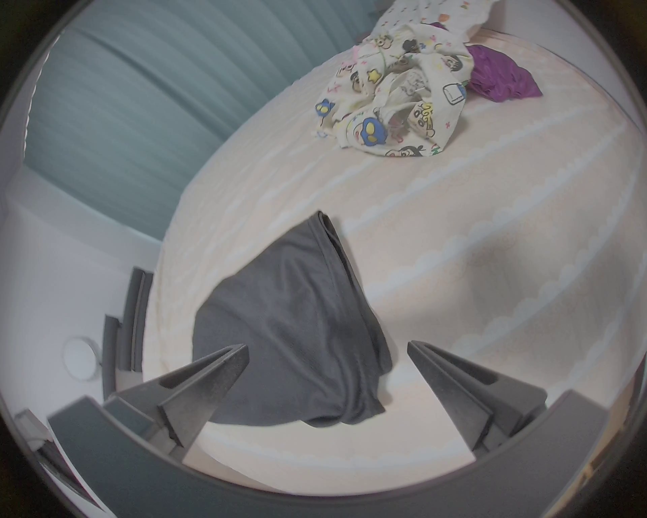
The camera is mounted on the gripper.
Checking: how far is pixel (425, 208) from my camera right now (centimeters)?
15.5 cm
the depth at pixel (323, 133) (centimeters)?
28.3 cm
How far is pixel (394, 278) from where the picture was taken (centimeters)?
15.1 cm
